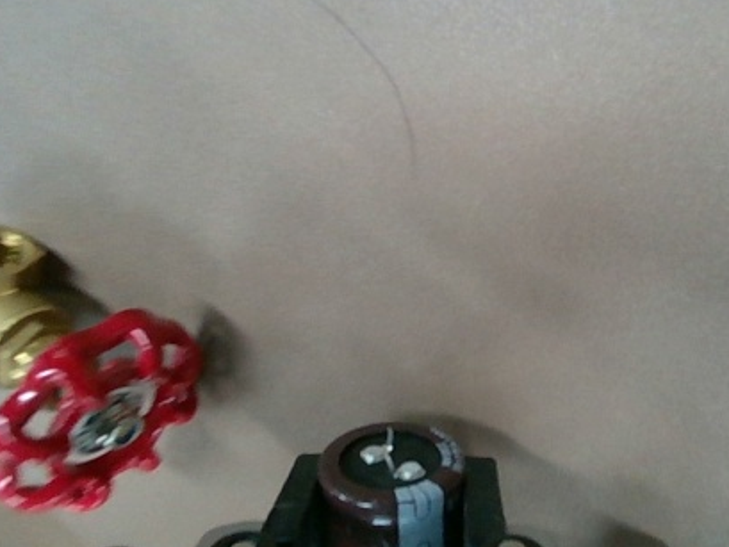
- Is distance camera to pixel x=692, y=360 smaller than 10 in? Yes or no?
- yes
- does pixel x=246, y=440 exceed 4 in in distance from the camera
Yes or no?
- yes
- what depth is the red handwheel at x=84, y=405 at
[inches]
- About 5.9 in from the camera.
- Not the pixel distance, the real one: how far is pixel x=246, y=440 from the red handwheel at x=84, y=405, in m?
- Close to 0.051 m.
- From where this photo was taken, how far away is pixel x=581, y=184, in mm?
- 139 mm from the camera.
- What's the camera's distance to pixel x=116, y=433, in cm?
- 16.2 cm from the camera.
